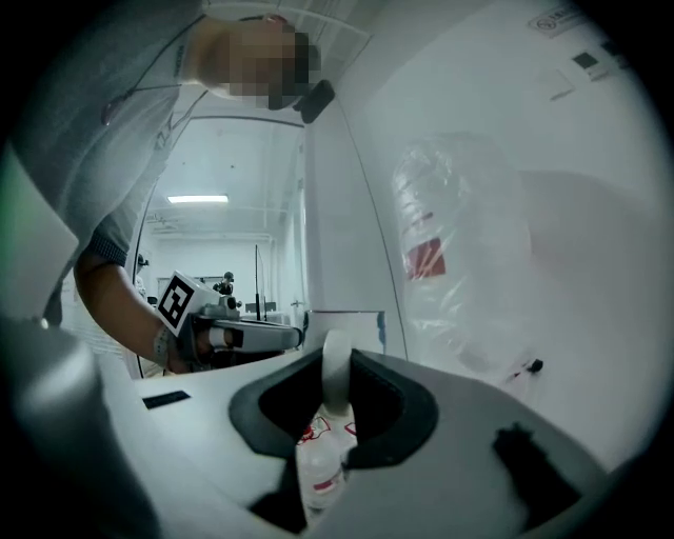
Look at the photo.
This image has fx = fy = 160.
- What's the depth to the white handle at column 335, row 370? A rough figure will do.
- 0.09 meters
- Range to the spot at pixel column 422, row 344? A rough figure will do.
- 0.25 meters
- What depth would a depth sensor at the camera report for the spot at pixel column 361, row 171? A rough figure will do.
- 0.81 meters
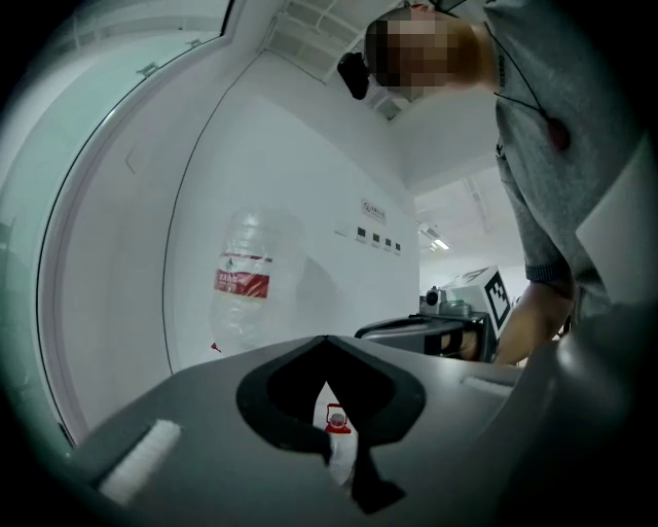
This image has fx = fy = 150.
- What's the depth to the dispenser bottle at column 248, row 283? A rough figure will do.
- 0.35 meters
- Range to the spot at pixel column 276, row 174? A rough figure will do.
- 0.67 meters
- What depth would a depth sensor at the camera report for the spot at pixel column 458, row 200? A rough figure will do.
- 2.98 meters
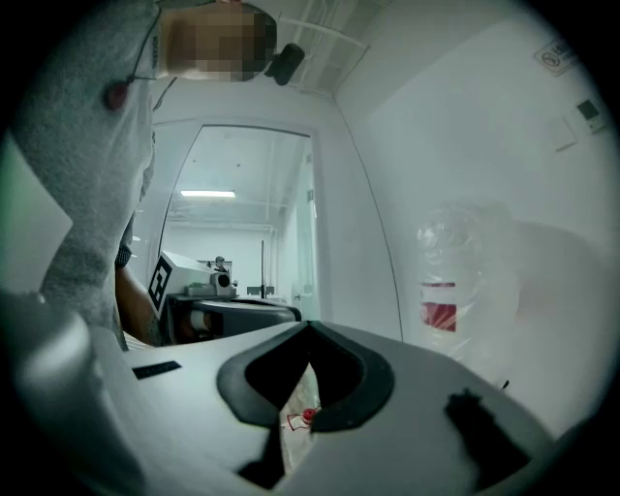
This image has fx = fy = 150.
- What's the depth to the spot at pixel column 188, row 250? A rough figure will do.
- 3.83 meters
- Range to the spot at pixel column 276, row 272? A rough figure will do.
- 4.28 meters
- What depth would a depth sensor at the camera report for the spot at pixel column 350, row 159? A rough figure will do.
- 0.97 meters
